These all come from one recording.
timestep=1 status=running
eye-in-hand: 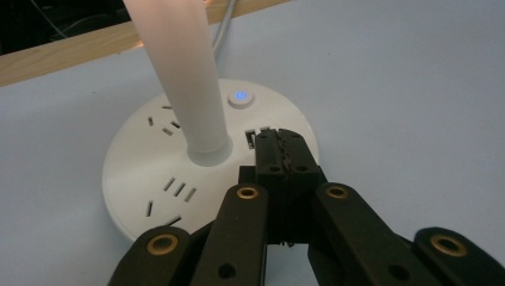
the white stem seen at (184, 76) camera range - 9.1 cm.
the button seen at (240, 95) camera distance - 15.9 cm.
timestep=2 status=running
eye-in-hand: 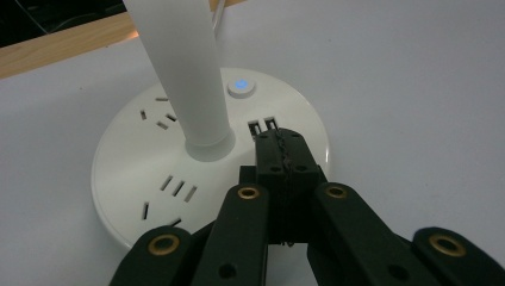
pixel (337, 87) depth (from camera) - 18.7 cm.
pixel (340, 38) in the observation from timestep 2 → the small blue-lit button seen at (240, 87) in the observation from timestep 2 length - 12.7 cm.
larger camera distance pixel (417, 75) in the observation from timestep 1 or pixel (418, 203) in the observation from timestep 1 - Pixel (417, 75) in the observation from timestep 1.
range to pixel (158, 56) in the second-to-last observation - 8.5 cm.
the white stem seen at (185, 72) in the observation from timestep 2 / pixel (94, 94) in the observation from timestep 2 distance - 14.5 cm.
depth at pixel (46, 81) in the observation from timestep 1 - 22.2 cm.
